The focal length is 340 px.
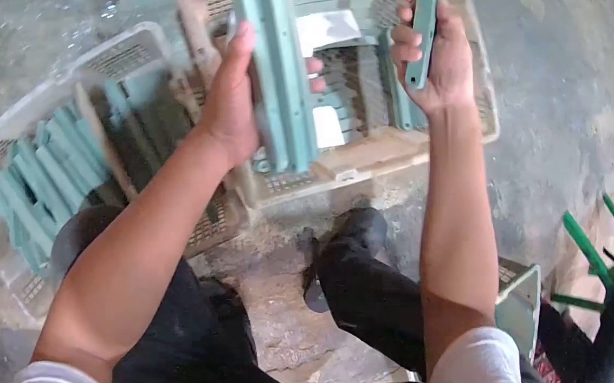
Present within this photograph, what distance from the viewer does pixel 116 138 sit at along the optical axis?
481 millimetres

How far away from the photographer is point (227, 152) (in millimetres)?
317

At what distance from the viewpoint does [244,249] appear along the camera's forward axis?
67.4cm

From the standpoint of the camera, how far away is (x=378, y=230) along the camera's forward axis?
71.6 centimetres

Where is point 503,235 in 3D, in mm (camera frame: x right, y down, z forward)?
(567, 99, 831)

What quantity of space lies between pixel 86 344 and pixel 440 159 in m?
0.392

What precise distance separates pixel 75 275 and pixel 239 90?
0.219 m

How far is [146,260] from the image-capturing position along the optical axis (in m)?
0.266

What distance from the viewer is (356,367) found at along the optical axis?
0.860 metres

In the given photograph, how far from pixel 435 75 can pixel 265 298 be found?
1.906ft

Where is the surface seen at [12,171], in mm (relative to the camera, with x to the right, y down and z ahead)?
(-496, -59, 411)

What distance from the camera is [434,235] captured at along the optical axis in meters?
0.347

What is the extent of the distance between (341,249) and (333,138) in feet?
0.675

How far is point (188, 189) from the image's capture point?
294mm

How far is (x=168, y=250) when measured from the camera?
0.940ft

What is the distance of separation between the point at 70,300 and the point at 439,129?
1.310ft

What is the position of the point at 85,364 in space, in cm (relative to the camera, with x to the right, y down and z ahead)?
(-18.6, 14.5, 21.0)
